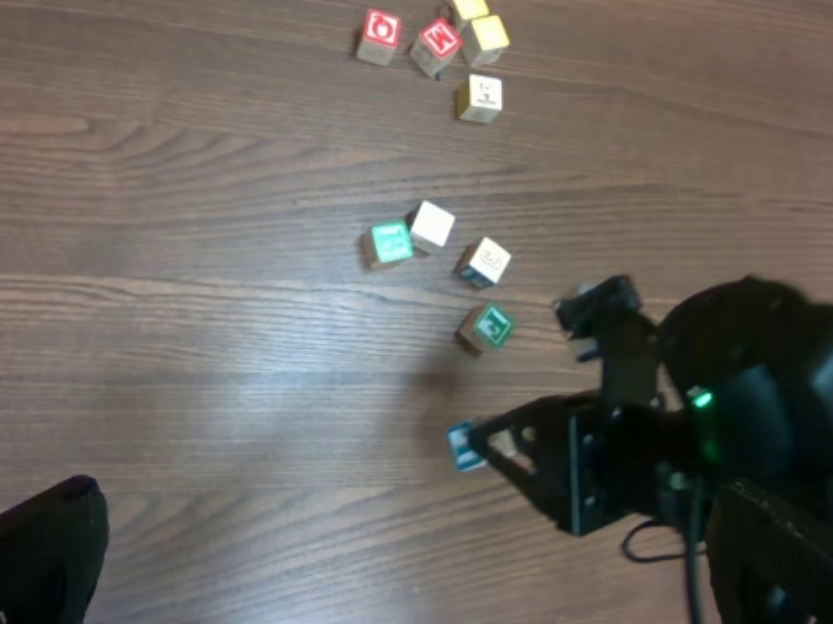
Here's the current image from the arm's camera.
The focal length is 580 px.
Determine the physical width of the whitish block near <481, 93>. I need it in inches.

Roughly 1.5 in.

